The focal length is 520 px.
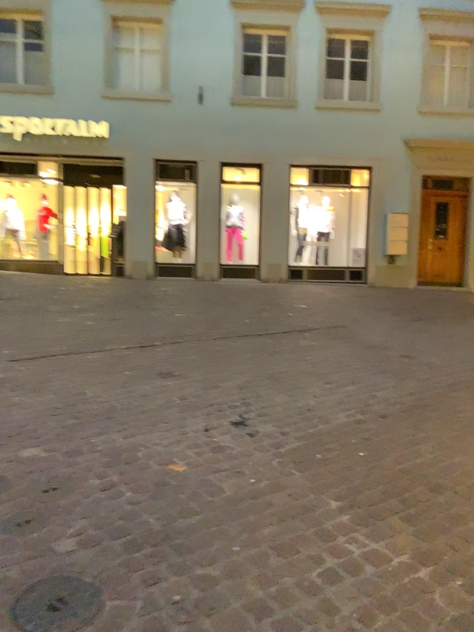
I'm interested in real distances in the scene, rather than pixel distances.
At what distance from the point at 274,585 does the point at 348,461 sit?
1138 mm

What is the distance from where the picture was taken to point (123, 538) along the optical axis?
6.80 ft

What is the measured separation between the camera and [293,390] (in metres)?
4.13

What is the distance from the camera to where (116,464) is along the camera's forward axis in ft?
8.85

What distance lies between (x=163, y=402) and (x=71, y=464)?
43.1 inches

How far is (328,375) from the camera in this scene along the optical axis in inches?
180

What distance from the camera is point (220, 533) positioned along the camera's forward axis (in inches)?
84.4

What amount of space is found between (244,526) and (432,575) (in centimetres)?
75

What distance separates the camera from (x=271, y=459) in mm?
2873

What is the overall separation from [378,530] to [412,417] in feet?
4.86

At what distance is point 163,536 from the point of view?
2.11m

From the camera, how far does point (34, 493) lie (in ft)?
7.76

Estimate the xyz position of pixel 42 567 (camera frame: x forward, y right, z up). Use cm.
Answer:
(187, -69, -92)

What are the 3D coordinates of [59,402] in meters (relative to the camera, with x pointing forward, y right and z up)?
(3.53, -1.19, -0.63)

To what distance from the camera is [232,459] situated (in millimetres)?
2844

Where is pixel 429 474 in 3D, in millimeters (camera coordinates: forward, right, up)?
(2738, 1013, -863)

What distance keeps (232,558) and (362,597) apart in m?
0.49
